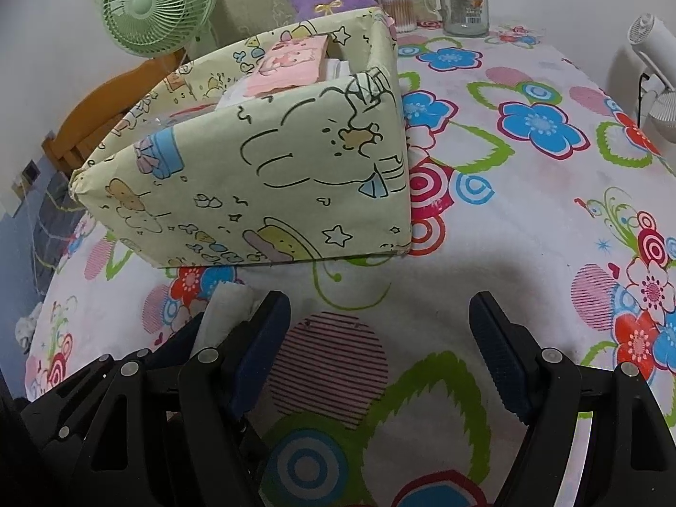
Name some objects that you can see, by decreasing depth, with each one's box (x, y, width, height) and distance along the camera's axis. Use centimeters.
1. pink packet: [245, 35, 82, 62], 14.0 cm
2. white cloth: [191, 282, 69, 73], 12.4 cm

